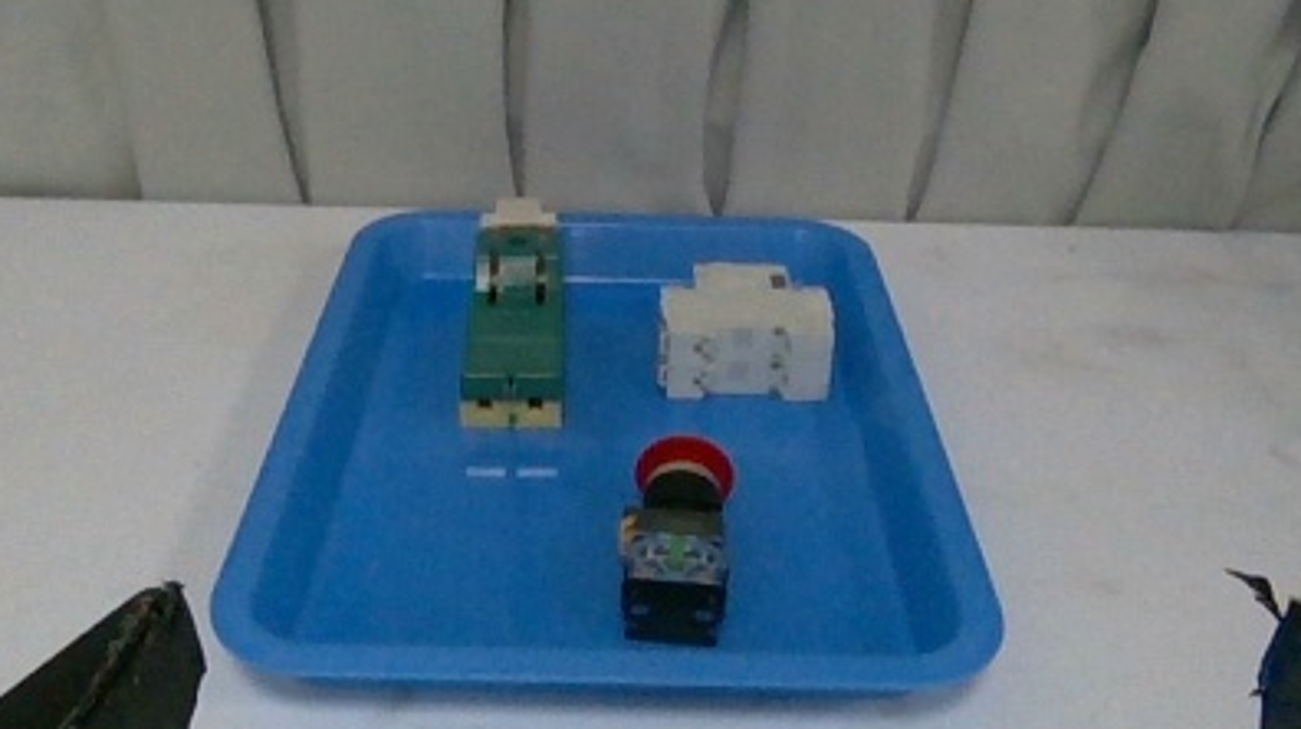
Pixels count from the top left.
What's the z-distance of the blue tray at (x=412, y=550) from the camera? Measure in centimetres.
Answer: 50.2 cm
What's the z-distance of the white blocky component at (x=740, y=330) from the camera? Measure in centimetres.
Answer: 57.6 cm
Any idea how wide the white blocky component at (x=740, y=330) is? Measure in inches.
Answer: 2.9 in
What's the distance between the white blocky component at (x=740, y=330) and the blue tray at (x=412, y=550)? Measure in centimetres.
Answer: 17.5 cm
